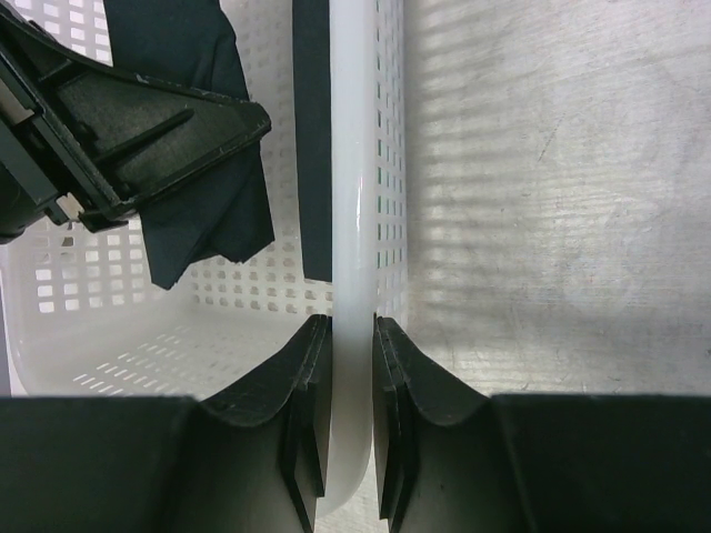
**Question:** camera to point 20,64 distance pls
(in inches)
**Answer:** Around 6.8 inches.

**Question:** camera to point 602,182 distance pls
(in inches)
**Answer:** Around 7.0 inches.

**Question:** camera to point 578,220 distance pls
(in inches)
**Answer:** Around 7.2 inches.

